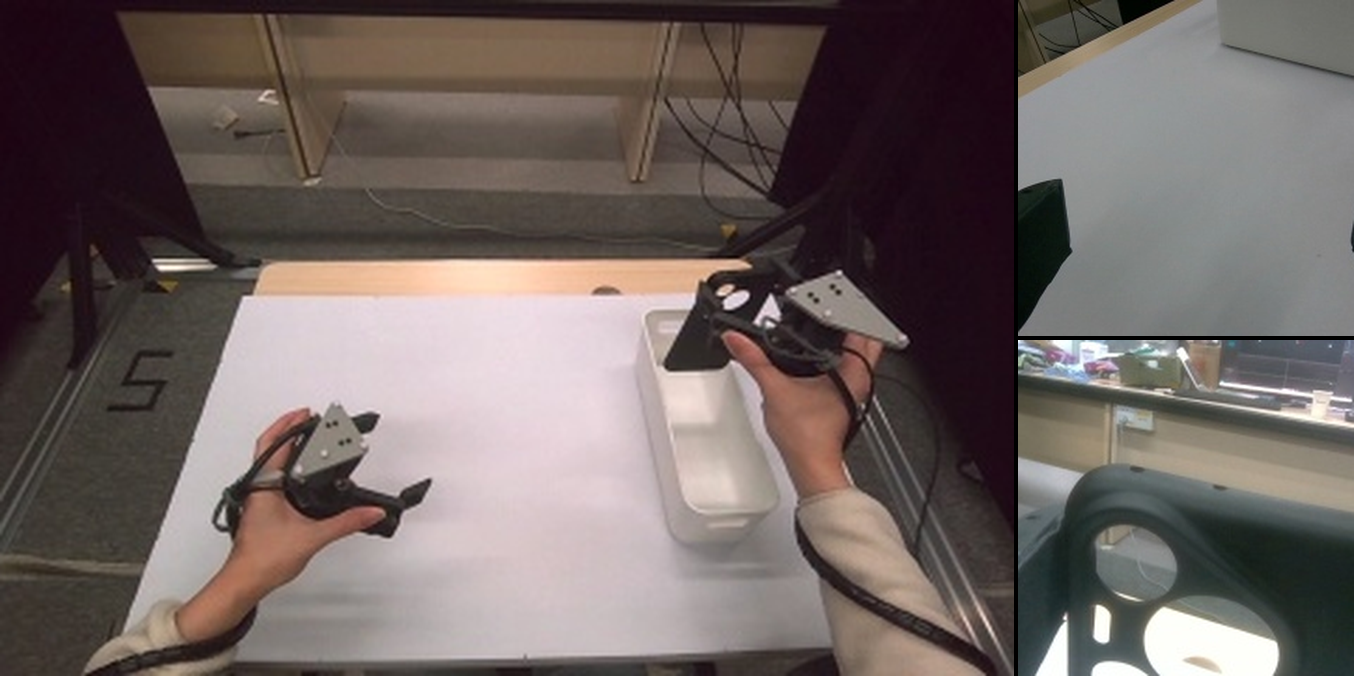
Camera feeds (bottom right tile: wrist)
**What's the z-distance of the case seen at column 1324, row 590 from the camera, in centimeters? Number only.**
8.1

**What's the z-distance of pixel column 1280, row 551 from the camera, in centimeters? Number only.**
8.0

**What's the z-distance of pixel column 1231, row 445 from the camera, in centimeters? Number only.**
158.0

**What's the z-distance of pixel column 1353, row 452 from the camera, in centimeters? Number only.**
142.2

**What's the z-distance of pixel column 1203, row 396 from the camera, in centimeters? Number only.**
162.1

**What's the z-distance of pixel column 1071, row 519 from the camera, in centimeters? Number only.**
8.6

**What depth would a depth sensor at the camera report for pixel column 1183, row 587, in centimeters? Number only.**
8.4

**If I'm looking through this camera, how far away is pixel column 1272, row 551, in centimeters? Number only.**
8.0

